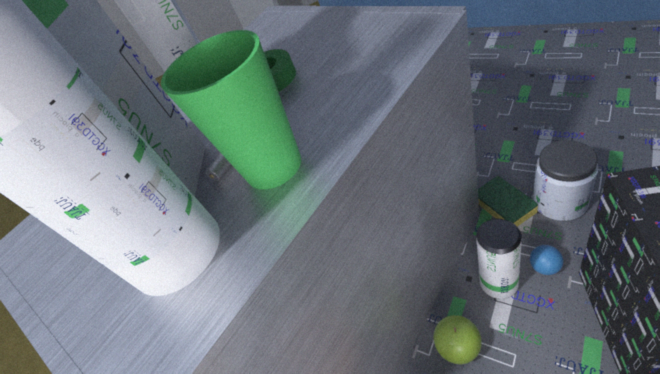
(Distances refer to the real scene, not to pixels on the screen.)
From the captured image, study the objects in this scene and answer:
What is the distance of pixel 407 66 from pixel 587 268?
1.246 ft

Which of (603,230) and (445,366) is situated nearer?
(603,230)

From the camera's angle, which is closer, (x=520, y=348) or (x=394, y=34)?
(x=394, y=34)

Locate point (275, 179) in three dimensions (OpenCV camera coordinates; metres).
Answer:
(-0.044, -0.006, 0.319)

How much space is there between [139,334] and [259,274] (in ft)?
0.30

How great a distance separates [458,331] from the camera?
511mm

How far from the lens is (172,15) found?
12.73 inches

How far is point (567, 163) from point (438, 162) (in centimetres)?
23.4

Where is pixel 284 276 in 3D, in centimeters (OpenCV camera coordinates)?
(-3.3, 6.5, 28.8)

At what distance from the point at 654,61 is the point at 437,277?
64.6 cm

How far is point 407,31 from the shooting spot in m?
0.42

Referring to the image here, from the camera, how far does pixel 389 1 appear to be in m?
1.10

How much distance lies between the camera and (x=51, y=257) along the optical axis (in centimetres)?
35.8

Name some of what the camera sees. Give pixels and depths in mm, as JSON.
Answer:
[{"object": "can", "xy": [499, 257], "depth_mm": 490}, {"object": "jar", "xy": [565, 179], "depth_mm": 557}, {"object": "cup", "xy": [236, 106], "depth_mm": 259}, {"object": "sponge", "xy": [506, 201], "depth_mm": 650}]

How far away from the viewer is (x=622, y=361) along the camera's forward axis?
1.515 feet

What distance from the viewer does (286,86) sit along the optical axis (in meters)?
0.42

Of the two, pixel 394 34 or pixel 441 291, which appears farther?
pixel 441 291

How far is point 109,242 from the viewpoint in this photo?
0.786ft
